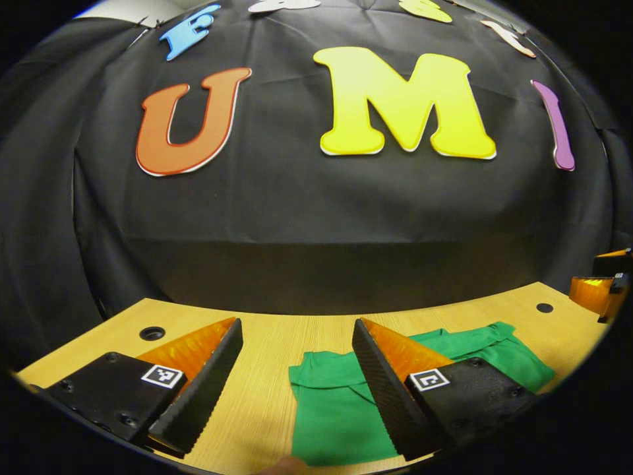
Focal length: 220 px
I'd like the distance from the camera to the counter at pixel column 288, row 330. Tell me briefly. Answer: Approximately 0.387 m.
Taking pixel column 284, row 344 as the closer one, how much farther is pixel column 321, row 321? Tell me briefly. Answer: The gap is 0.075 m.
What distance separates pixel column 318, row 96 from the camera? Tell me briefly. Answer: I'd say 0.326 m.
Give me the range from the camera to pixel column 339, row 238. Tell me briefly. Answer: It's roughly 0.372 m from the lens.
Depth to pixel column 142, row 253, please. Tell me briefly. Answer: It's roughly 0.428 m from the lens.
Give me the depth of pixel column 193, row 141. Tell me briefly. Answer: 0.345 m.
